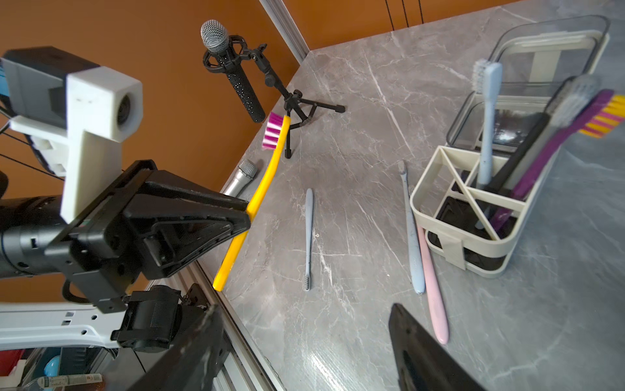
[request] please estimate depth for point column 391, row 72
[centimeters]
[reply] About 48.0 cm
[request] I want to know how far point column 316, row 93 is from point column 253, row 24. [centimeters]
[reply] About 30.1 cm
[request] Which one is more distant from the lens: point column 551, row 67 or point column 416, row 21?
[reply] Point column 416, row 21
